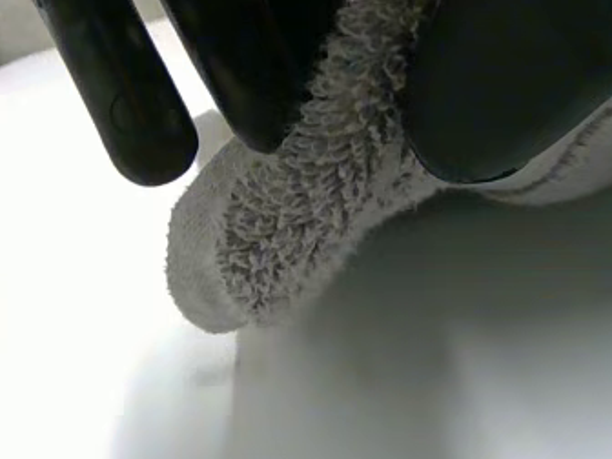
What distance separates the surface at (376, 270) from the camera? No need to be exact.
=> 0.31 m.
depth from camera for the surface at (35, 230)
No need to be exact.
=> 0.41 m.
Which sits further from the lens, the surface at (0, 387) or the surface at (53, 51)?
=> The surface at (53, 51).
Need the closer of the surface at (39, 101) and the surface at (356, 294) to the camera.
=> The surface at (356, 294).
